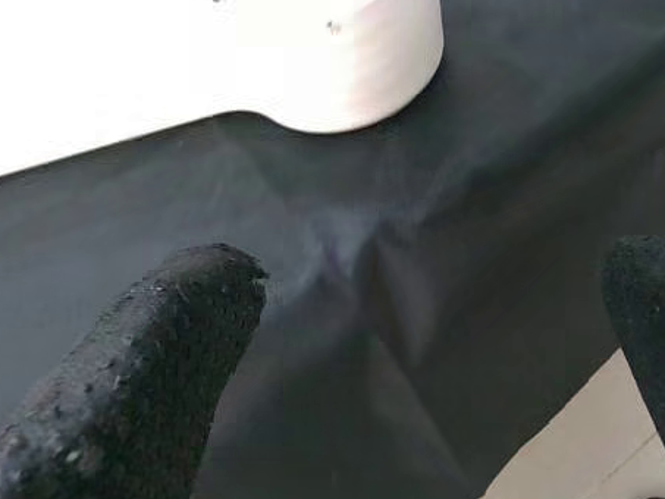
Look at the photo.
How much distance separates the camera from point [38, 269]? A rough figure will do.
0.21 metres

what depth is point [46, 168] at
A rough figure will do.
0.24 metres

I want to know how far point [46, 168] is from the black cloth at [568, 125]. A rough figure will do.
0.20 metres

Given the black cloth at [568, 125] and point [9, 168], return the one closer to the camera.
the black cloth at [568, 125]

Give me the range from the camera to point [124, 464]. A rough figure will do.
0.06 metres

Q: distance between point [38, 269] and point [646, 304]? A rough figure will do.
0.19 metres

